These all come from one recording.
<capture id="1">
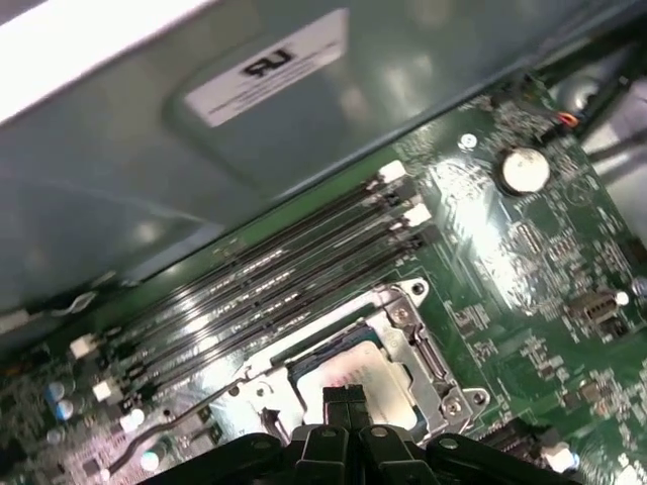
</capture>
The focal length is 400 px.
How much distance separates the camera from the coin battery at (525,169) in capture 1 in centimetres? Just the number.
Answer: 17.3
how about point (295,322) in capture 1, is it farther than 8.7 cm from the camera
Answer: Yes
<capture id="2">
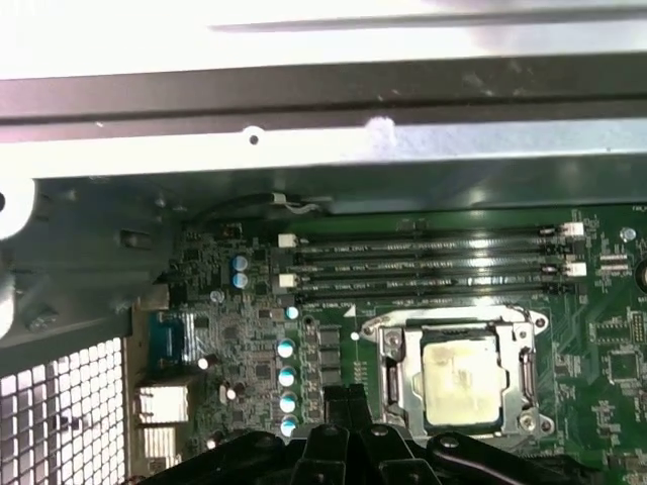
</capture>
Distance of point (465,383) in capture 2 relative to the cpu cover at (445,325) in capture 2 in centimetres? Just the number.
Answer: 3.1
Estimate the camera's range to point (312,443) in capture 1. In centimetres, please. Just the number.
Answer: 10.1
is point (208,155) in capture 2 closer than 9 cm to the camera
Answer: Yes
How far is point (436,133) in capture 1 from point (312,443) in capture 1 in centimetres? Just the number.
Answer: 13.9
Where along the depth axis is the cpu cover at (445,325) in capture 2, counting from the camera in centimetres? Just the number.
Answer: 21.4
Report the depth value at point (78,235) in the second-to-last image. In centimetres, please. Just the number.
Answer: 10.0
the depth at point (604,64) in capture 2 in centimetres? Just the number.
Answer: 7.1
